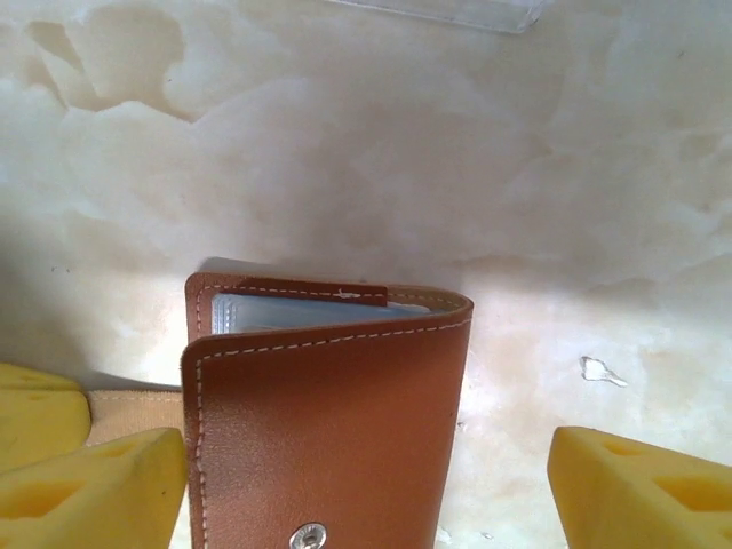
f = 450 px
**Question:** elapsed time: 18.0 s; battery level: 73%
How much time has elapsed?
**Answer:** 18.0 s

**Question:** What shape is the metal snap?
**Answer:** Round

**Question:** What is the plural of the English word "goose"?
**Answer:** Geese

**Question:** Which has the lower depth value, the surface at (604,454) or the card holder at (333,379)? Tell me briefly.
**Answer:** Going with the surface at (604,454).

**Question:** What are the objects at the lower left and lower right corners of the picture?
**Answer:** Yellow gripper fingers

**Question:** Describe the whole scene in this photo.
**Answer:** A brown leather wallet-like holder with light stitching stands partly open on a pale, marbled surface. Yellow gripper fingers reach in from the lower corners. A piece of clear plastic is partly visible along the top edge.

